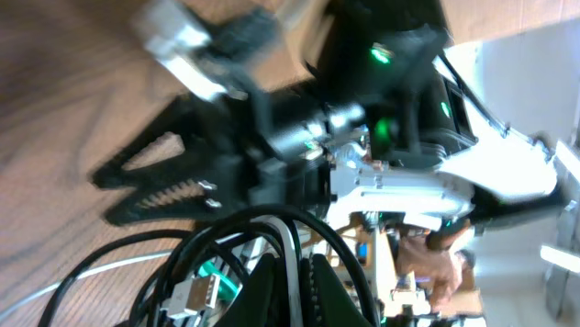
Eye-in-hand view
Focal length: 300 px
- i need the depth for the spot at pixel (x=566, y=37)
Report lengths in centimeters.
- 261.5 cm
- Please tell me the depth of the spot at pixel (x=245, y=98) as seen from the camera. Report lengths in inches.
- 6.8 in
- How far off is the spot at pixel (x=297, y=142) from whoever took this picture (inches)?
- 8.0 in
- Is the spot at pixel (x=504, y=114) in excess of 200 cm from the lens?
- Yes
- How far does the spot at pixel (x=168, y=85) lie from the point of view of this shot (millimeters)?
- 399 mm
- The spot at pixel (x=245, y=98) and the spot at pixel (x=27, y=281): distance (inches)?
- 8.8 in
